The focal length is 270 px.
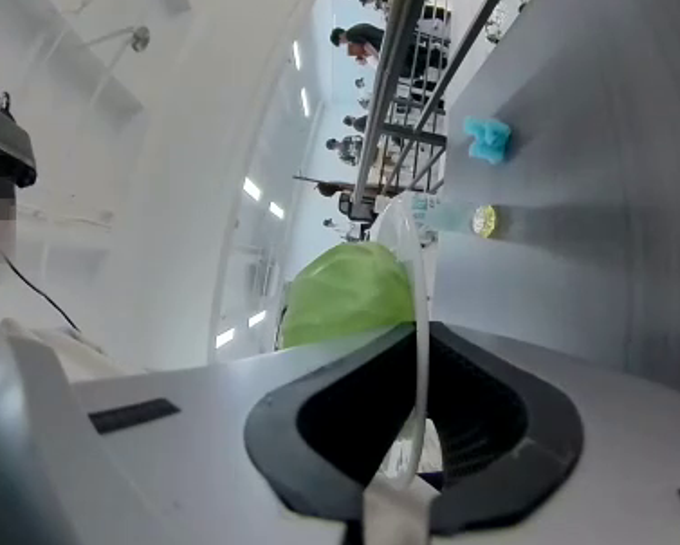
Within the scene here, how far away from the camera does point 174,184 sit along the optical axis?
2.456 m

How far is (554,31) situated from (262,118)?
299.3 cm

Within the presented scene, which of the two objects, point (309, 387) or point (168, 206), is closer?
point (309, 387)

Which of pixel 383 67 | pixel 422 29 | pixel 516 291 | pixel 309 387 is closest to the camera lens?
pixel 309 387

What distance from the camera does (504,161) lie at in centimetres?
35.1

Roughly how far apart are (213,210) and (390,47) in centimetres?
254.1

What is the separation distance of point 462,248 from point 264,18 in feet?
11.490

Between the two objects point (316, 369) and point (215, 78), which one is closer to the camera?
point (316, 369)

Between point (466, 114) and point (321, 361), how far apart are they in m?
0.659

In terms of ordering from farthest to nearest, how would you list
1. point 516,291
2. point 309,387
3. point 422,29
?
1. point 422,29
2. point 516,291
3. point 309,387

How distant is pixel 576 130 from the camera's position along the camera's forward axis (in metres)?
0.193

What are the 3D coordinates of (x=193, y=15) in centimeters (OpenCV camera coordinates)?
(-177.1, -245.6, 204.4)

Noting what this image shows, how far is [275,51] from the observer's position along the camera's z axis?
2482 mm

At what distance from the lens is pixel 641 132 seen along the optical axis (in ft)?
0.378

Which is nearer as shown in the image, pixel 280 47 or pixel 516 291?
pixel 516 291

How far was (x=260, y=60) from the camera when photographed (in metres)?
2.459

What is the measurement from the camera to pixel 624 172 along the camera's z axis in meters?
0.140

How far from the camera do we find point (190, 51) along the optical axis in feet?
7.132

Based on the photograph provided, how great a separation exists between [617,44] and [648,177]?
0.156 meters

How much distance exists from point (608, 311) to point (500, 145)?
0.301 metres

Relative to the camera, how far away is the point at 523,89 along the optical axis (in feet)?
0.936

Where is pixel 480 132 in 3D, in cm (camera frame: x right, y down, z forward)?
(21.9, -21.9, 35.3)

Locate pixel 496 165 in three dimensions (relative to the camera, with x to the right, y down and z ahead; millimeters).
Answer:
(257, -171, 375)
